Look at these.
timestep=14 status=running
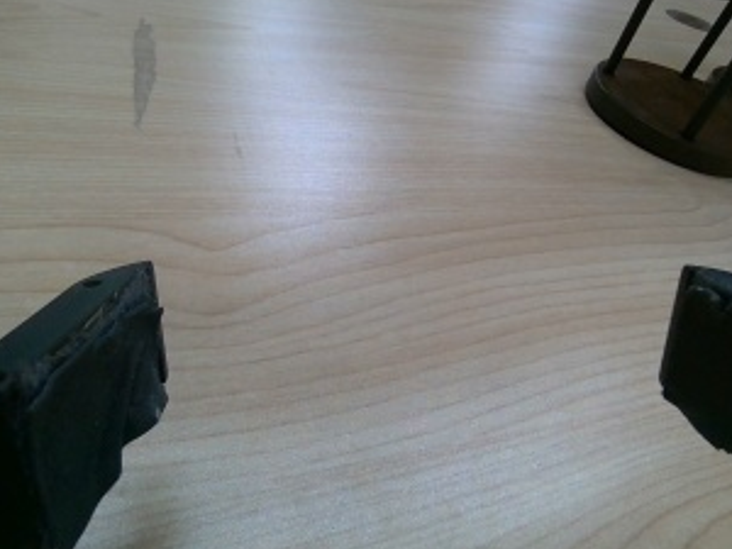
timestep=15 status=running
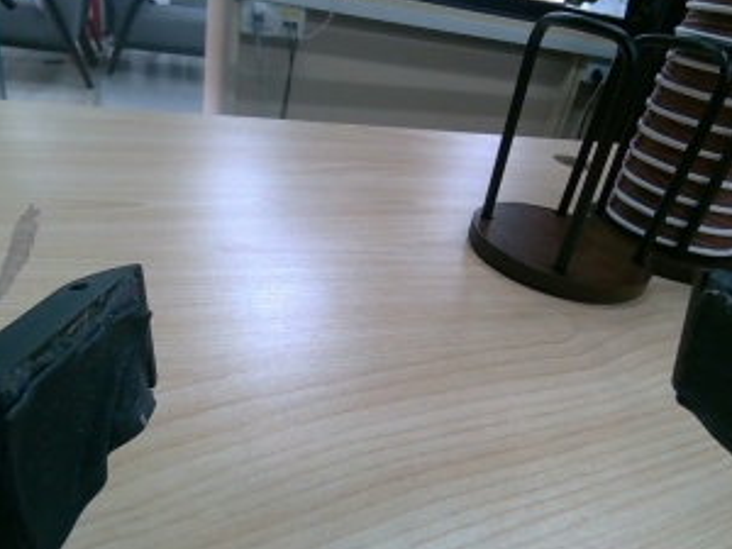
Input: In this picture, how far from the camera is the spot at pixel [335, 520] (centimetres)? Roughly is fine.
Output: Depth: 14 centimeters.
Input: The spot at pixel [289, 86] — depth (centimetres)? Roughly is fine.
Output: Maybe 151 centimeters.
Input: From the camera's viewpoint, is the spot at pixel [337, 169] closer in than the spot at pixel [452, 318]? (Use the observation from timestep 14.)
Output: Nope
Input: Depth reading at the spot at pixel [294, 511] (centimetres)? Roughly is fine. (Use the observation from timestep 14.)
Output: Looks like 11 centimeters.
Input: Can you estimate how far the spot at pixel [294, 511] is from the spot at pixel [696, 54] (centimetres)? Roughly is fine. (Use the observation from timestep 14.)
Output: It comes to 35 centimeters.
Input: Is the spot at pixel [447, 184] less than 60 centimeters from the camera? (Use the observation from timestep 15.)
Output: Yep
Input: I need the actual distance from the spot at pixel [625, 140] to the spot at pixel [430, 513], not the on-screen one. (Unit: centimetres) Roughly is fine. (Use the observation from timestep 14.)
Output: That's roughly 24 centimeters.
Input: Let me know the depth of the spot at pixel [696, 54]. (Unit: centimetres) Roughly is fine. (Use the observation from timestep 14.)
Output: The spot at pixel [696, 54] sits about 32 centimeters away.
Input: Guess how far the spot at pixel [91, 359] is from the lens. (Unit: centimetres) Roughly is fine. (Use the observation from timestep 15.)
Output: Somewhere near 7 centimeters.
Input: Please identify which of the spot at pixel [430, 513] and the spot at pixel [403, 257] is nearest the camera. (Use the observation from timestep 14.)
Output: The spot at pixel [430, 513] is nearer.
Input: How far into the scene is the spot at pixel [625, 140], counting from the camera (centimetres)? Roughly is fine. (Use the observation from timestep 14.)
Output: It's 28 centimeters away.
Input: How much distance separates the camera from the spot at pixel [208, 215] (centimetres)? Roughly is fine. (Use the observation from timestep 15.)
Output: That's 29 centimeters.
